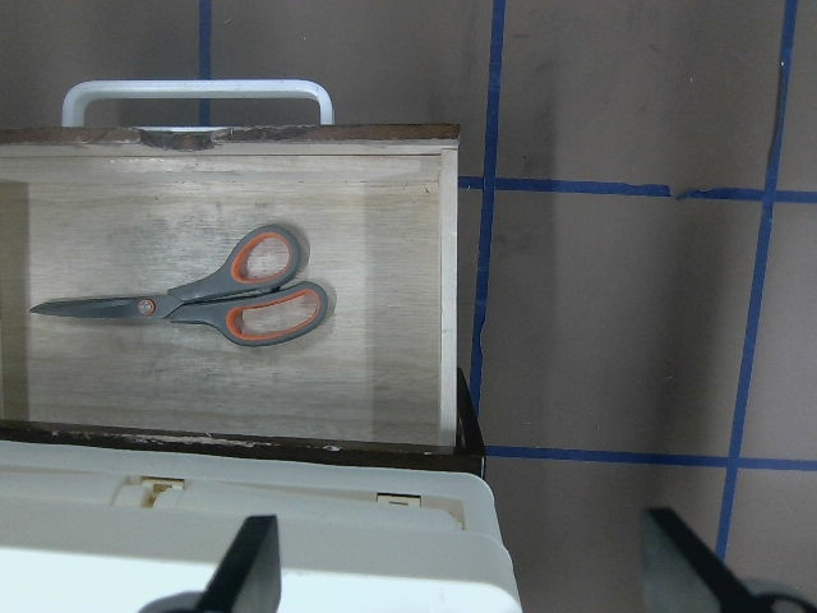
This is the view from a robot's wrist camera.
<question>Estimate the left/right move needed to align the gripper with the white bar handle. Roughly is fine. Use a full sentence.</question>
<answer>The lateral shift required before the jaws line up with the white bar handle is 10 inches to the left.</answer>
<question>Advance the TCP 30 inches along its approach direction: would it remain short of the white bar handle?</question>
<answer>no</answer>
